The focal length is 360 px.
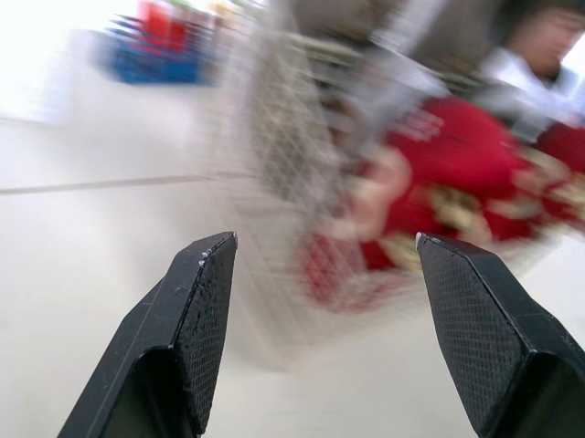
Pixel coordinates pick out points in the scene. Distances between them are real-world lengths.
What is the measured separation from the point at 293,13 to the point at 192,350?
0.220 metres

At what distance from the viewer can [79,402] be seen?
0.055 metres

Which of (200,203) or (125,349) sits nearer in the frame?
(125,349)

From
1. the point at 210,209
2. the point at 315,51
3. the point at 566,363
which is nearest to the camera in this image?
the point at 566,363

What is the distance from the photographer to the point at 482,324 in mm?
68

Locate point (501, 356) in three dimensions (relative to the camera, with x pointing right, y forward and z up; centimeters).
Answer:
(3.6, 6.2, -2.4)

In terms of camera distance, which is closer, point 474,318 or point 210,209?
point 474,318

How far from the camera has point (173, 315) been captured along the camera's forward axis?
6.2 centimetres

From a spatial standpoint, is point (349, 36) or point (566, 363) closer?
point (566, 363)

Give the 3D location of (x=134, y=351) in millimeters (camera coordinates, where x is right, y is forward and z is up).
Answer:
(-26, 57, -21)

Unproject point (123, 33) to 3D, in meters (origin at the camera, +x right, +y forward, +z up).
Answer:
(-0.231, 0.479, 0.249)

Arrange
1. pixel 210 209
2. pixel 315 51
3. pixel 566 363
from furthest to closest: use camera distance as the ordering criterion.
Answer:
1. pixel 210 209
2. pixel 315 51
3. pixel 566 363

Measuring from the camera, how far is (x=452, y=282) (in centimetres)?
8.1

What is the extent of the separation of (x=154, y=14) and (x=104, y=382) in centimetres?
54.4

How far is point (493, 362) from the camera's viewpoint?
2.54 inches

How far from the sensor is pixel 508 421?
0.062m

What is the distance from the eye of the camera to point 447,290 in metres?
0.084

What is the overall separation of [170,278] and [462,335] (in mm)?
61

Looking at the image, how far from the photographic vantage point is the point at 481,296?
2.72 inches

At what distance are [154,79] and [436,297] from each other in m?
0.538

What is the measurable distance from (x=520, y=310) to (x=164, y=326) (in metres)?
0.062

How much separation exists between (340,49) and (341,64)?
0.012 m

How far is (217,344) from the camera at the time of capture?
0.078 metres
